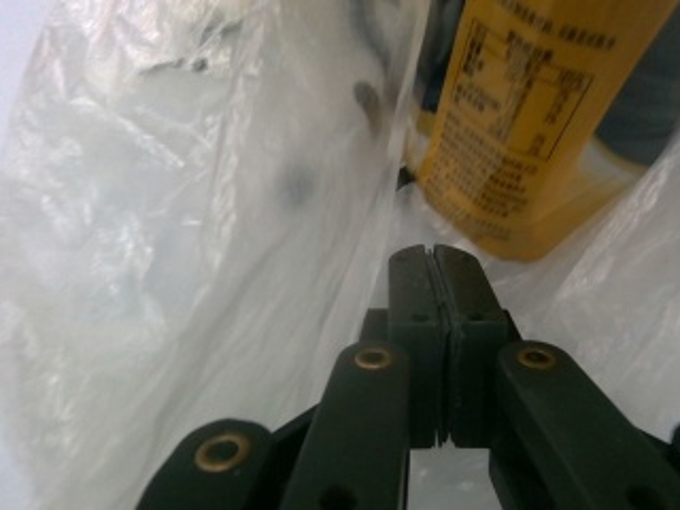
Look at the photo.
How far does pixel x=58, y=32 lie from the point of view of this shot?
The estimated depth of pixel x=58, y=32 from the camera is 15.4 cm.
If you measured straight from pixel x=1, y=92 to the bag at x=177, y=245 with a ruler, what would you get?
The estimated distance from the bag at x=177, y=245 to pixel x=1, y=92 is 8.6 cm.
How far off is pixel x=296, y=217 from whoever took this picture?
The depth of pixel x=296, y=217 is 11.7 cm.
Give me the range from the camera to pixel x=62, y=181.
The range from the camera to pixel x=62, y=181 is 12.2 cm.
Estimate the depth separation of pixel x=1, y=92 relative to pixel x=321, y=77.
Taking pixel x=321, y=77 as the reference, pixel x=1, y=92 is farther away by 2.2 cm.
Pixel x=62, y=181 is how far from pixel x=483, y=440?
Measured point to point, pixel x=483, y=440 and pixel x=62, y=181 are 11.5 cm apart.
Between pixel x=58, y=32 and pixel x=321, y=77, what's the distance?
The distance from pixel x=58, y=32 to pixel x=321, y=77 is 8.9 cm.
